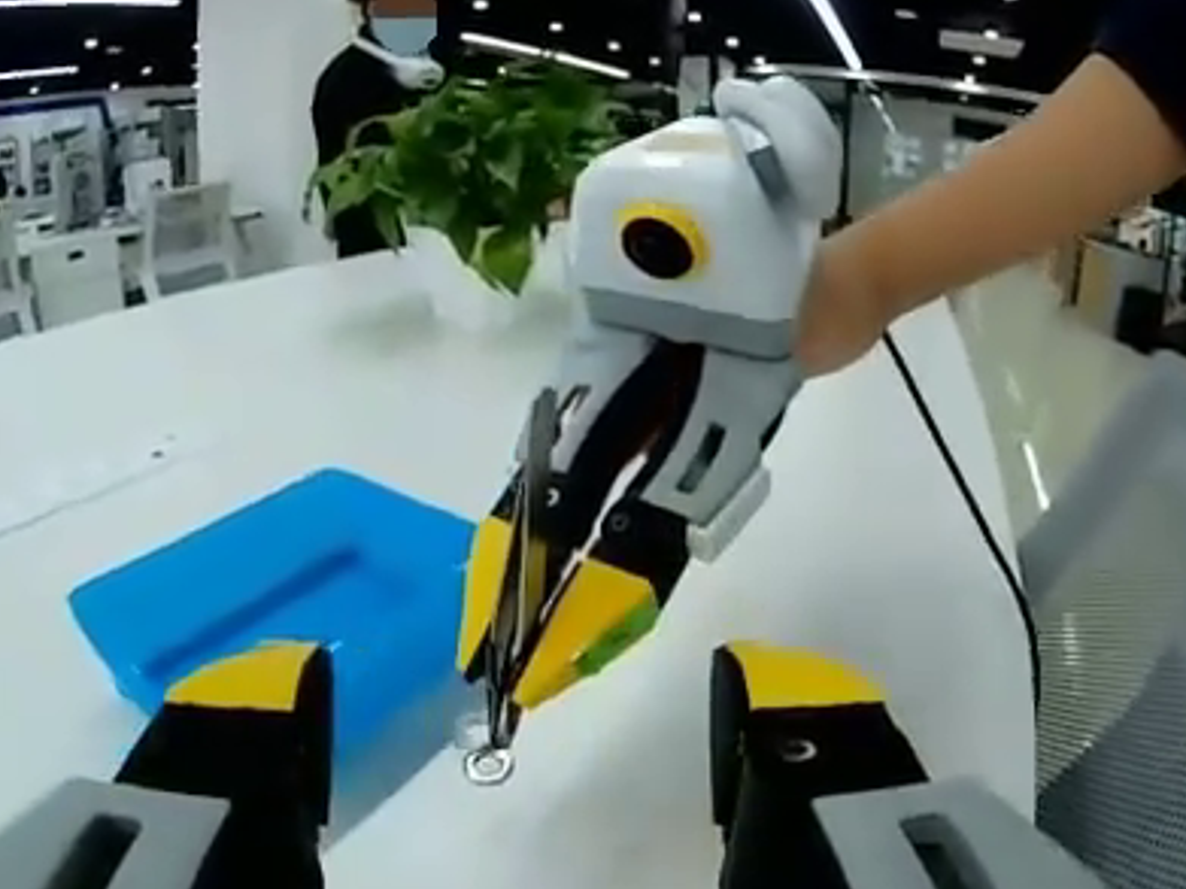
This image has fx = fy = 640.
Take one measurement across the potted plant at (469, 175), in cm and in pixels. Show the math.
True size ≈ 30.5 cm
Opposite edges: (406, 250), (561, 67)
Apparent size = √((561 − 406)² + (250 − 67)²) = 240 px
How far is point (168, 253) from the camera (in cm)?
247.9
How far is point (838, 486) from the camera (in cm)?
40.7
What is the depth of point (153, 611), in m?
0.245
